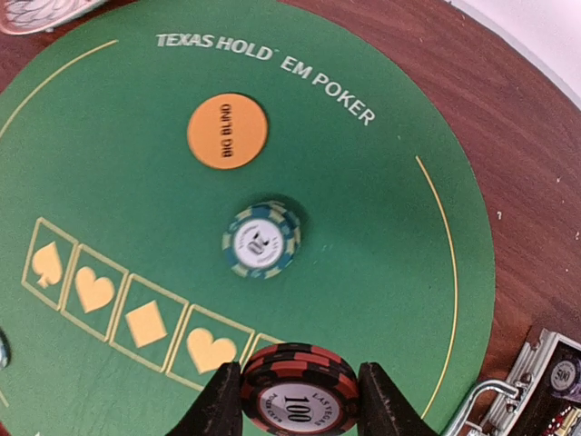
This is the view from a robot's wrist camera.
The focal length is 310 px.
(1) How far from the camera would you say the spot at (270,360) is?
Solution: 8.3 cm
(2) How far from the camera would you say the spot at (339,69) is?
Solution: 19.2 cm
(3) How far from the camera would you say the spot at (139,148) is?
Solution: 18.0 cm
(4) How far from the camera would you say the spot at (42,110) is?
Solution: 17.5 cm
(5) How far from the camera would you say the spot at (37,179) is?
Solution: 17.3 cm
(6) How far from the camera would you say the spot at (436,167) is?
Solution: 19.4 cm
